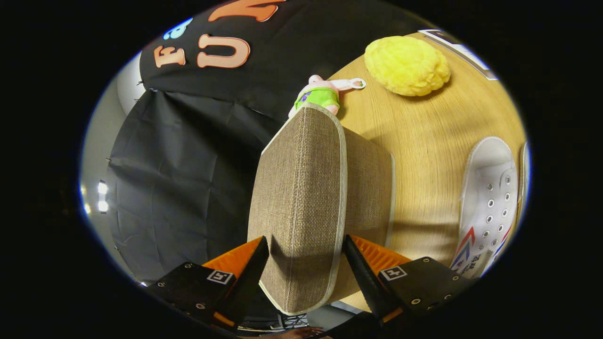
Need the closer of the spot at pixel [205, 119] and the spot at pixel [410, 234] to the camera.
the spot at pixel [410, 234]
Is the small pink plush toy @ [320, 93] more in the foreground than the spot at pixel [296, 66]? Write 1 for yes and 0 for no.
1
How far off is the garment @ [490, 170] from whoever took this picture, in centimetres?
garment not found
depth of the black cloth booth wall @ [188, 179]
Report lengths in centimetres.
73.7 cm
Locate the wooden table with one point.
[423, 155]
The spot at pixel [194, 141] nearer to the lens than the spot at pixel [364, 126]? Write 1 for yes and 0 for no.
0
